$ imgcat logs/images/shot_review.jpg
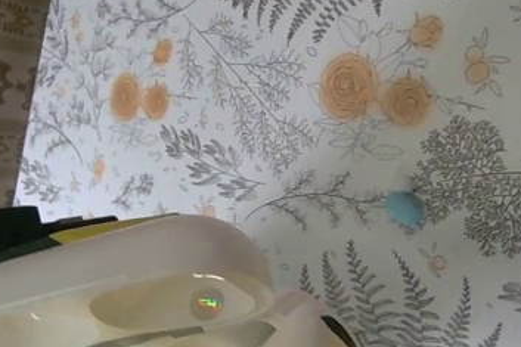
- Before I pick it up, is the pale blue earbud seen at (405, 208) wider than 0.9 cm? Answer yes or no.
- yes
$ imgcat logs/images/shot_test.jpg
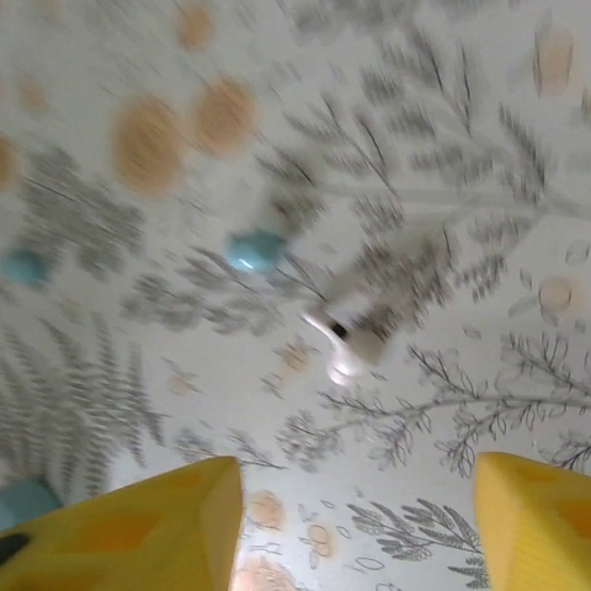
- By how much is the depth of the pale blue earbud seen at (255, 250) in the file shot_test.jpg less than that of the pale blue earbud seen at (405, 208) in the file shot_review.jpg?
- 14 cm
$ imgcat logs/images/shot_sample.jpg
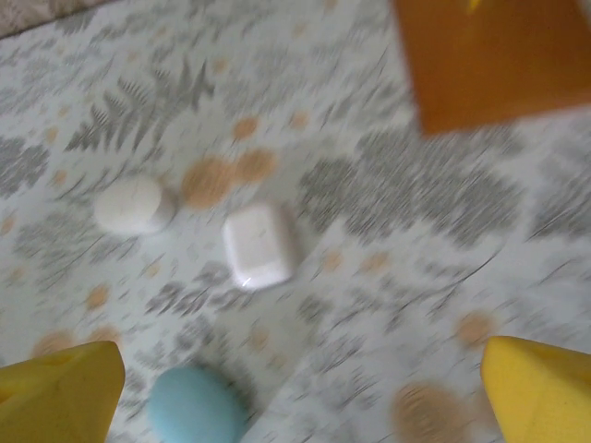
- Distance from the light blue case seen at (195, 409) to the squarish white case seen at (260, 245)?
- 10 cm
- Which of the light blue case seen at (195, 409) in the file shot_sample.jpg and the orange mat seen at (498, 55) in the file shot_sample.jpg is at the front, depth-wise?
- the light blue case
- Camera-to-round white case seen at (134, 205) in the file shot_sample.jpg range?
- 26 cm
